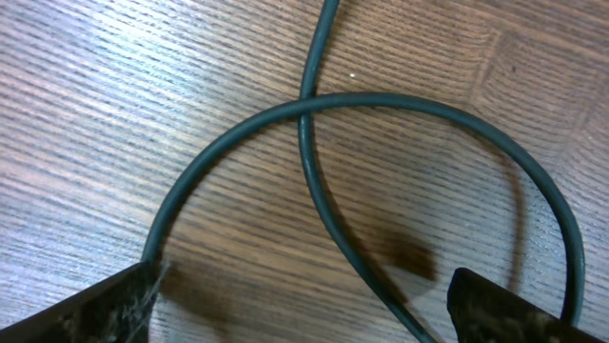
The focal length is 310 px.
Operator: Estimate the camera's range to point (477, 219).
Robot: about 0.103 metres
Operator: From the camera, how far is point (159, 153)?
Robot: about 0.097 metres
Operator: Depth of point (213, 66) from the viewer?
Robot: about 0.094 metres
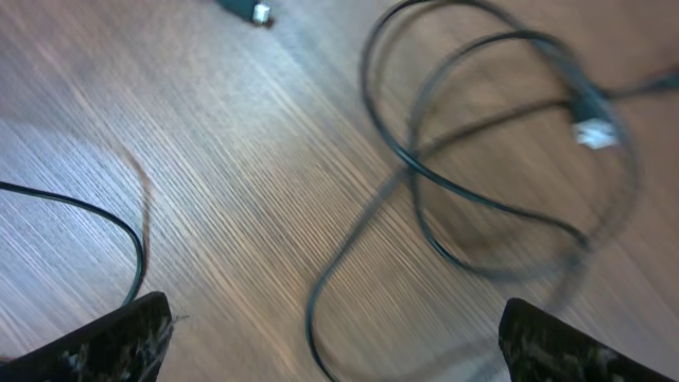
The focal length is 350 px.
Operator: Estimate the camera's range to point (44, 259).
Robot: about 0.216 metres
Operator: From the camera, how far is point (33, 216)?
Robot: about 0.213 metres
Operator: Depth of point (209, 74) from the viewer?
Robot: about 0.197 metres
